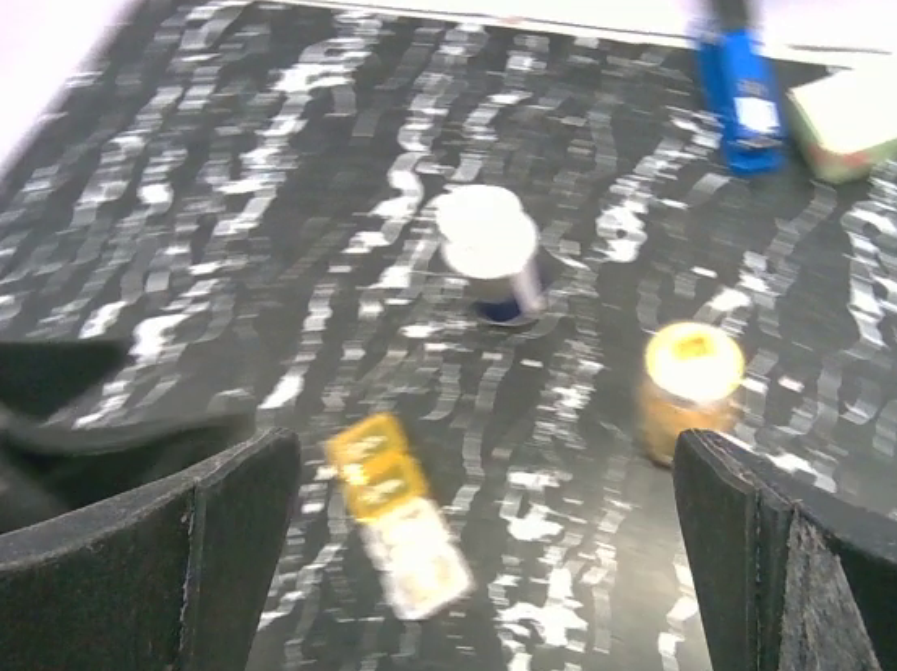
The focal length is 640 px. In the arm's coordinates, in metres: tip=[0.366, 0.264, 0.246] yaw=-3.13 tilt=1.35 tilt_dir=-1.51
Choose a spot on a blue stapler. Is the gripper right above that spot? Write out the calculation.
Blue stapler: pixel (737, 78)
Going straight down, the gripper lands at: (586, 579)
Error right in the picture: about 0.123 m
Error up in the picture: about 0.304 m
Picture right, in the arm's axes = (cos(yaw), sin(yaw)) = (cos(-3.13), sin(-3.13)) = (-1.000, -0.012)
Picture up, in the arm's axes = (-sin(yaw), cos(yaw)) = (0.012, -1.000)
Move = error right * picture right + error up * picture up = 0.123 * (-1.000, -0.012) + 0.304 * (0.012, -1.000) = (-0.119, -0.305) m
Goal = tip + move = (0.366, 0.264) + (-0.119, -0.305) = (0.247, -0.041) m
Length of the move = sqrt((-0.119)^2 + (-0.305)^2) = 0.327 m
Lined up (within 0.02 m)? 0.327 >= 0.02, so no
